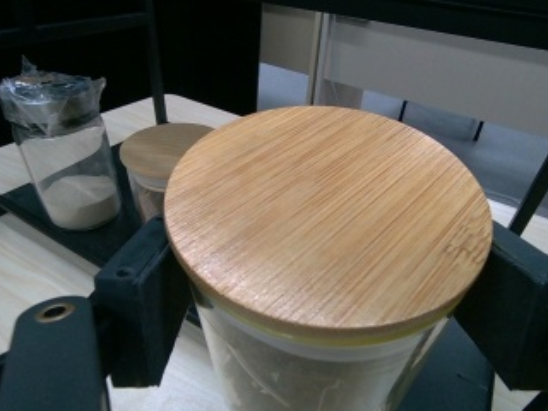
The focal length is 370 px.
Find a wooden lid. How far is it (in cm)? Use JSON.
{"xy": [326, 209], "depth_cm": 7.1}
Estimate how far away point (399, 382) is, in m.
0.073
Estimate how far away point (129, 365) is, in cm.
6.8
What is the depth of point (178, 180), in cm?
7.6
